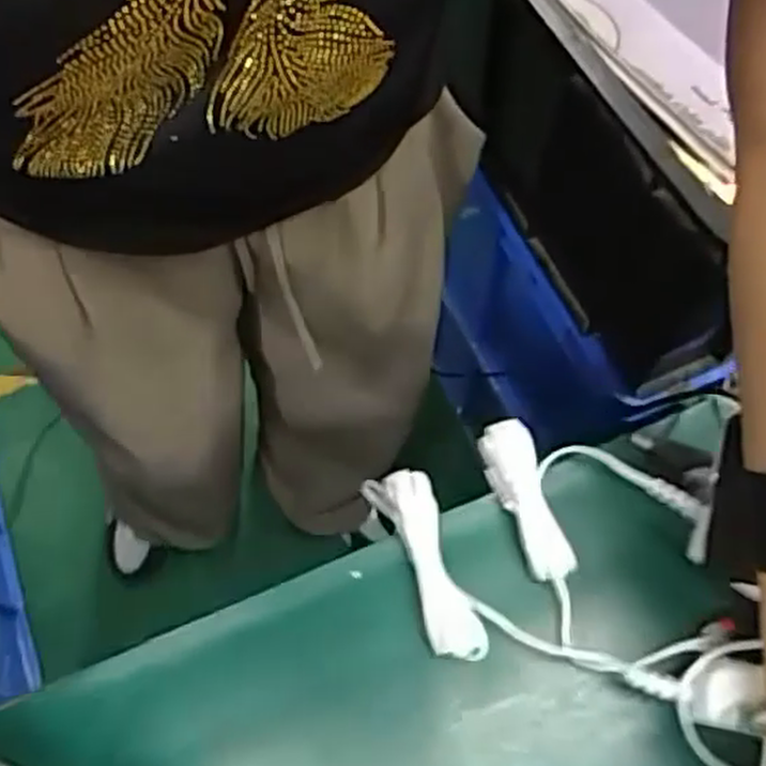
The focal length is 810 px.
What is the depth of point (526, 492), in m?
0.38
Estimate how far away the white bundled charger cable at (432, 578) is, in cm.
38.2
